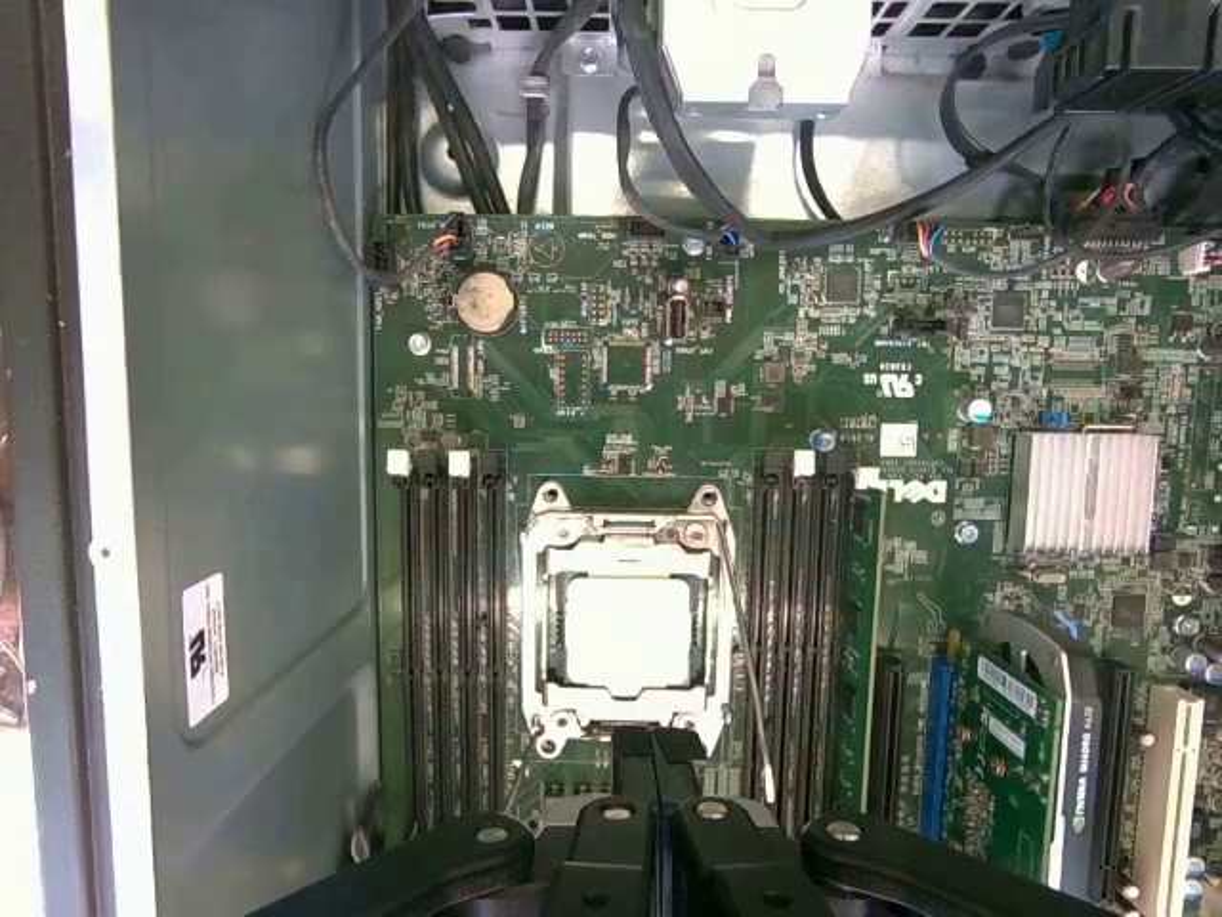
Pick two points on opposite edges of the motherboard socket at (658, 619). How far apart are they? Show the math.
True span ≈ 7.9 cm
Edges: (522, 619), (737, 619)
Span in the image = 737 - 522 = 215 px
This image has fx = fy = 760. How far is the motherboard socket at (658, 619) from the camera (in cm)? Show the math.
Distance = focal length · true span / span in the image = 760 · 7.9 / 215 = 27.9 cm
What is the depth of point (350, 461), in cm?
25.5
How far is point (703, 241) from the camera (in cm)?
26.2
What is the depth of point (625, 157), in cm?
27.0
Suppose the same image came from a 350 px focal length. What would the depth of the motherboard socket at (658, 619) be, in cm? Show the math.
Distance = focal length · true span / span in the image = 350 · 7.9 / 215 = 12.9 cm
